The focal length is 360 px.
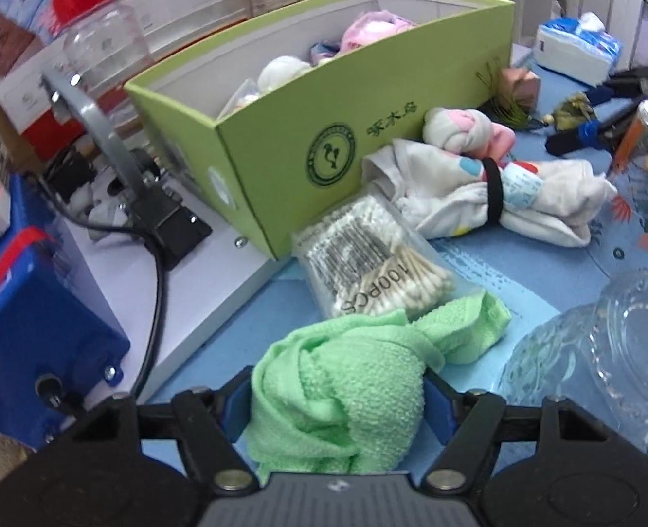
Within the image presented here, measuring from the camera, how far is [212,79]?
249mm

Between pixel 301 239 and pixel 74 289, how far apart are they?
0.12 metres

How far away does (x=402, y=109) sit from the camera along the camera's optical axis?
19.3 centimetres

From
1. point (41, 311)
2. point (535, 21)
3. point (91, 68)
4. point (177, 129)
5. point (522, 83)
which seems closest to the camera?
point (41, 311)

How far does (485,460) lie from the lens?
0.204 feet

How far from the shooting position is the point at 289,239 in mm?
186

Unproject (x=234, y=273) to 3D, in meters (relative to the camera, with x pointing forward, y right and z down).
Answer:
(0.193, -0.049, 0.005)

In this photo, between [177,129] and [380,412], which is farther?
[177,129]

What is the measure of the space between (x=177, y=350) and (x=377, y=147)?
0.506ft

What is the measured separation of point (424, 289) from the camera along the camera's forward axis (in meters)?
0.16

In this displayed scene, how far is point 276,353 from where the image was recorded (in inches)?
5.09

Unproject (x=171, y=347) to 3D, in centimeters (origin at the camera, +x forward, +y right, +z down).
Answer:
(17.1, -7.9, 4.2)

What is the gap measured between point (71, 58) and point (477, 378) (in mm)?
336

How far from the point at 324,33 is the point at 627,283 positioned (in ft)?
1.05

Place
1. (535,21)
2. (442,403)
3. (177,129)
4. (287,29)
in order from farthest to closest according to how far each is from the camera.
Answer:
(535,21) > (287,29) > (177,129) > (442,403)

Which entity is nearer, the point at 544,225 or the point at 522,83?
the point at 544,225

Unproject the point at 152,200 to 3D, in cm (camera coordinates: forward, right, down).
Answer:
(20.1, -10.4, -3.9)

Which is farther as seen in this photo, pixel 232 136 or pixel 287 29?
pixel 287 29

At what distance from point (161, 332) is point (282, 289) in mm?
71

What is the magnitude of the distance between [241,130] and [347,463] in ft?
0.43

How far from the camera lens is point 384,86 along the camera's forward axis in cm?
17.4

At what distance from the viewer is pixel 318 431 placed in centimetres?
11.4

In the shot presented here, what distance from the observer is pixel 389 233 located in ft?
0.56
